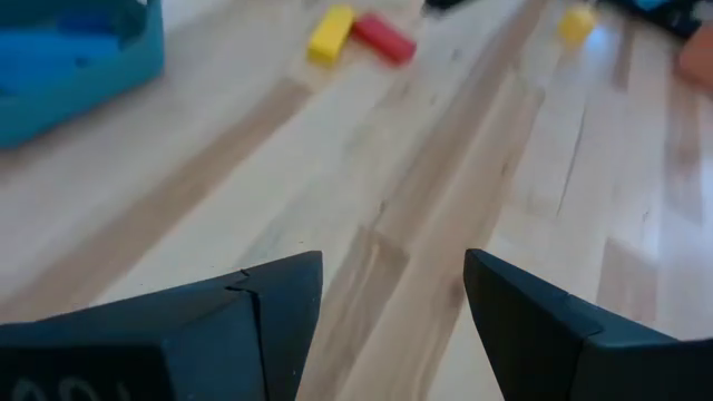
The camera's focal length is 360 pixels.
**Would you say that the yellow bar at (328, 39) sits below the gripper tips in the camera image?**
no

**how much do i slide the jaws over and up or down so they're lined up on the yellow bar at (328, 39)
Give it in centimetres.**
3.9 to the left and 8.4 up

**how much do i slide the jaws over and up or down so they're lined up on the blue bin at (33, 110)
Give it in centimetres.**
19.9 to the left and 3.6 up

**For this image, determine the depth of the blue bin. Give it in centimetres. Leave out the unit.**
20.7

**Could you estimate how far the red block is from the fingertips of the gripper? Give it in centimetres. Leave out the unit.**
29.5

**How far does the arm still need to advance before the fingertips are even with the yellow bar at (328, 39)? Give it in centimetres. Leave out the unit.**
25.1

